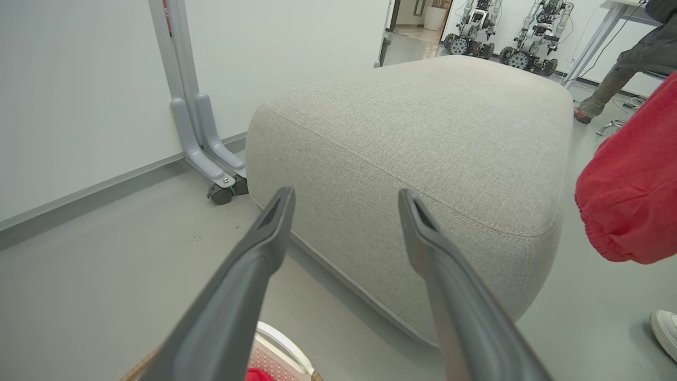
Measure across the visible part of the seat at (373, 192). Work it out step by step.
Real span ≈ 53.0 cm
Opposite edges: (247, 179), (560, 213)
Span in pixels = √((560 − 247)² + (213 − 179)²) = 315 px
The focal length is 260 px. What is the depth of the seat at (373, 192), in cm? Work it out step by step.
Distance from the camera = focal length × real span / span in pixels = 260 × 53.0 / 315 = 43.7 cm
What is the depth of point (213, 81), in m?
0.726
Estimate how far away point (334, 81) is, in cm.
54.4
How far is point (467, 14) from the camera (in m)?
3.014
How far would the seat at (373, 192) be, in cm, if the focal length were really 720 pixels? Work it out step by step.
Distance from the camera = focal length × real span / span in pixels = 720 × 53.0 / 315 = 121.1 cm
